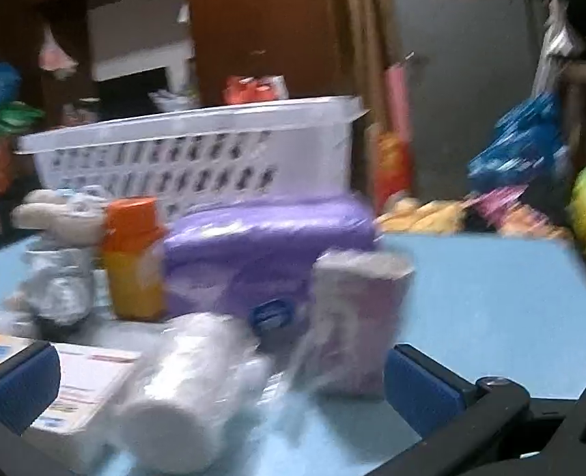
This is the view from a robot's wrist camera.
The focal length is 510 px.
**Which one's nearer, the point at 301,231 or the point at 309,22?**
The point at 301,231

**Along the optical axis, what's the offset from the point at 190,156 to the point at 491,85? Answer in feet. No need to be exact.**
~7 ft

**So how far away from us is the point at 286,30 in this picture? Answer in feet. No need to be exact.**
~8 ft

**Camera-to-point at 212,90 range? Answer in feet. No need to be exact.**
~9 ft

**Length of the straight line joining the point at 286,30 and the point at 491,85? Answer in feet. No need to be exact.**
~4 ft

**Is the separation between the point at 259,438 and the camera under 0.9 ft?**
Yes

